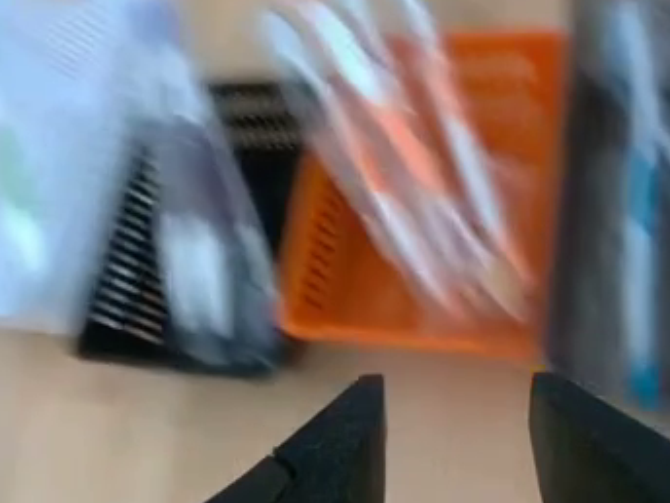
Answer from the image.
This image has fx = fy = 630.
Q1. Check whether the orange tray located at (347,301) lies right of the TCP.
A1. no

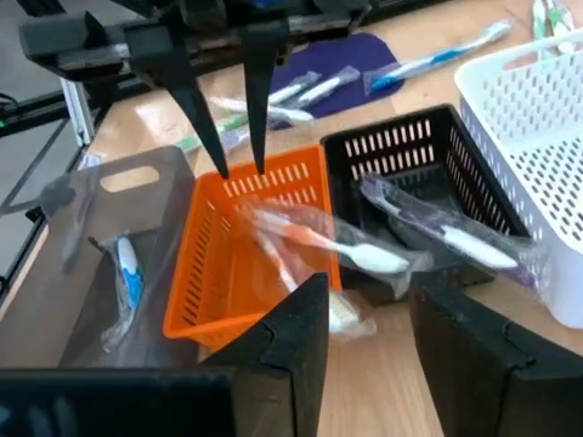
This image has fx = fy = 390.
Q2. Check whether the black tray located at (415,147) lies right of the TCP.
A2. yes

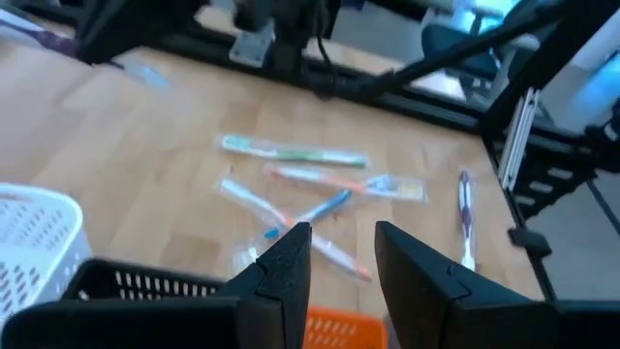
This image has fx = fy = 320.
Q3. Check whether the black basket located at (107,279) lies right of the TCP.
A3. no

